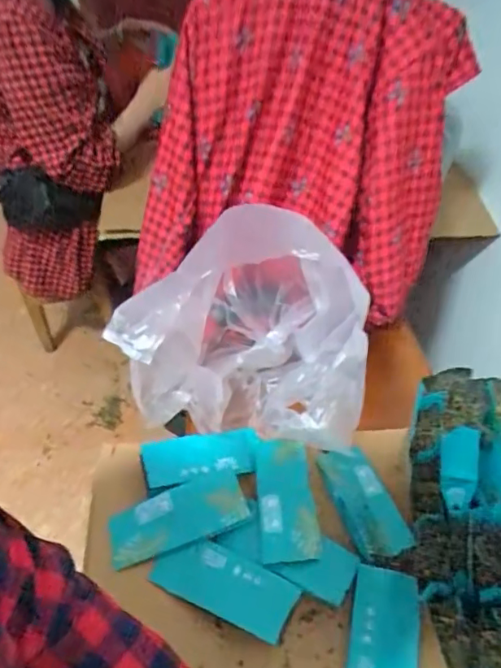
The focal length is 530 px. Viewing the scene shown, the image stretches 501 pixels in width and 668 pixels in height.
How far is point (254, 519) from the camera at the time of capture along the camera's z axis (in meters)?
0.516

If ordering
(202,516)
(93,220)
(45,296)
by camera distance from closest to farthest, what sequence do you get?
(202,516)
(93,220)
(45,296)

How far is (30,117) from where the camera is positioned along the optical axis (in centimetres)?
100.3

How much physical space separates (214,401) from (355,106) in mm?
528

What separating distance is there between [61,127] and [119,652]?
3.110 ft

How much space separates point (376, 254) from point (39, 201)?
2.477ft

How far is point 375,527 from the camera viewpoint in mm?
510

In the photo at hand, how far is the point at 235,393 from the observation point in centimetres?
82.4

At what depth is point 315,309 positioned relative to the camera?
71.8 centimetres

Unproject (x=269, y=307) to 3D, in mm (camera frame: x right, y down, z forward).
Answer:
(33, -46, 915)

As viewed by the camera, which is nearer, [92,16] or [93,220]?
[93,220]

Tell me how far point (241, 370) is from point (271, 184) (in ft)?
1.121

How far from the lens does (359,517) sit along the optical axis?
1.721 ft

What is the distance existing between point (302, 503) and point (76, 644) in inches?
9.67

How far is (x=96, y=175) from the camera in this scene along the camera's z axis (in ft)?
3.625

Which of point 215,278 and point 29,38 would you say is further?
point 29,38

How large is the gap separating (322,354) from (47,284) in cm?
87.7

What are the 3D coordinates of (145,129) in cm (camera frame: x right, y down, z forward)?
(-27.5, -53.4, 137.5)

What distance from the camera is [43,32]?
94.8 cm

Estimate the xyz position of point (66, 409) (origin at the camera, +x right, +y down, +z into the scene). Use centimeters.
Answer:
(-49.3, 20.4, 141.0)

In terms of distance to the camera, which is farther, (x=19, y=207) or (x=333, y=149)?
(x=19, y=207)

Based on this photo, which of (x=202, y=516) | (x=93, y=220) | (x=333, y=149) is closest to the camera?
(x=202, y=516)

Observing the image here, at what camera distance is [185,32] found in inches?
35.32
